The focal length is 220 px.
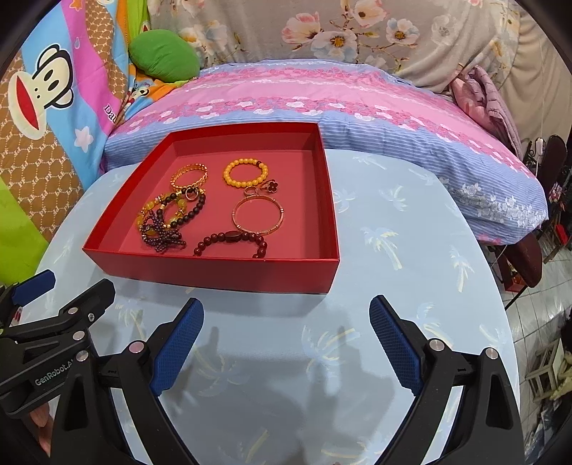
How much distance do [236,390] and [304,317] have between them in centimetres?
7.9

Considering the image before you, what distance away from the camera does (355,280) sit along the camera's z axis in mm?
187

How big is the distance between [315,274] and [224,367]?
0.098 metres

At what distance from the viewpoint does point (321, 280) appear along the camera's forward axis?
0.161m

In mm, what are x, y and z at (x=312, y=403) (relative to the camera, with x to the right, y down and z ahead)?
(18, 115, 125)

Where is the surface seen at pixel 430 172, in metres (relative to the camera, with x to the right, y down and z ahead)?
(0.246, -0.118, 0.311)

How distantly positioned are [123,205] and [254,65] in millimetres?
918

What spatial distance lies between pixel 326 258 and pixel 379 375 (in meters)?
0.108

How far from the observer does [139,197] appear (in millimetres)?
245

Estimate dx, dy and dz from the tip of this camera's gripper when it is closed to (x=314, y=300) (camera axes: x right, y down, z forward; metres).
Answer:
(0.021, 0.012, 0.047)

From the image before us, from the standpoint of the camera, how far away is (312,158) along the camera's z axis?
1.019 feet

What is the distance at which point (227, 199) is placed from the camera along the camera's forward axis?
10.09 inches

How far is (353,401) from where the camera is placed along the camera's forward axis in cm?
12.3

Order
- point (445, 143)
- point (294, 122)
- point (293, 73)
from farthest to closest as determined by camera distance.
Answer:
point (293, 73) > point (445, 143) > point (294, 122)

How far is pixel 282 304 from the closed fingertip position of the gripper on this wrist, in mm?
48

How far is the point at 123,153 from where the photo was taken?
1.204 ft

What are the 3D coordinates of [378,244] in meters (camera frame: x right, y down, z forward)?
(0.092, 0.004, 0.211)

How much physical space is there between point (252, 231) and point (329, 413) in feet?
0.582

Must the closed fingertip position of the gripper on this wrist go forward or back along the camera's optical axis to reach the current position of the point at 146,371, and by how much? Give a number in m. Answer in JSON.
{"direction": "back", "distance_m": 0.072}

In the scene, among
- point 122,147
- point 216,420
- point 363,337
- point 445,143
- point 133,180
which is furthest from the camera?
point 122,147

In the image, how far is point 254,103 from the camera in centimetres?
40.3

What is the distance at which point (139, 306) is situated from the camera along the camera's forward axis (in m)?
0.169

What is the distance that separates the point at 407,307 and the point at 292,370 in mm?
110

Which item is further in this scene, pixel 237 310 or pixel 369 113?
pixel 369 113

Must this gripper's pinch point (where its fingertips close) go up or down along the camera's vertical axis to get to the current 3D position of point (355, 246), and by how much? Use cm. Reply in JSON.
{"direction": "up", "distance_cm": 3.1}

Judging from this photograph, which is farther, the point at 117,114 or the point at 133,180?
the point at 117,114
